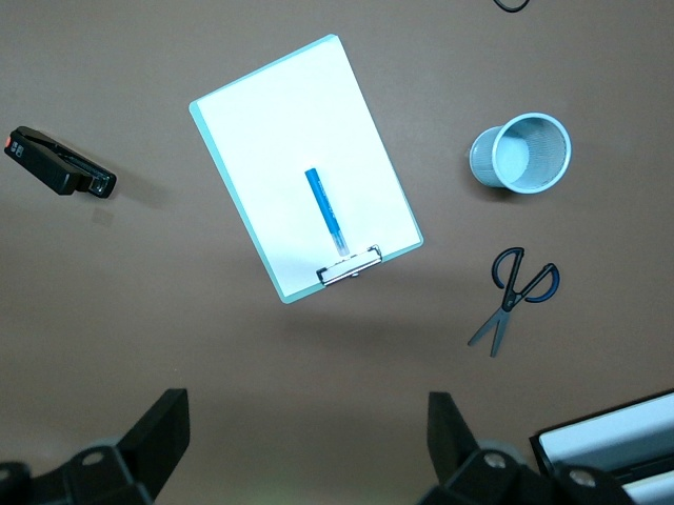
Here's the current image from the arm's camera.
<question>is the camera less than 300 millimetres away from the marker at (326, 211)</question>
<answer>no</answer>
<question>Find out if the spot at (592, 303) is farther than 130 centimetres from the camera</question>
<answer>no</answer>
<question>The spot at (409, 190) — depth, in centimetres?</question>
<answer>57 centimetres</answer>
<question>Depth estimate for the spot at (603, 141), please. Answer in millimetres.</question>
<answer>547 millimetres</answer>
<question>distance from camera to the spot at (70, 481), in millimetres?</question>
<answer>98 millimetres</answer>
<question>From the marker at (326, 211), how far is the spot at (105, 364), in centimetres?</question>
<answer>41 centimetres</answer>
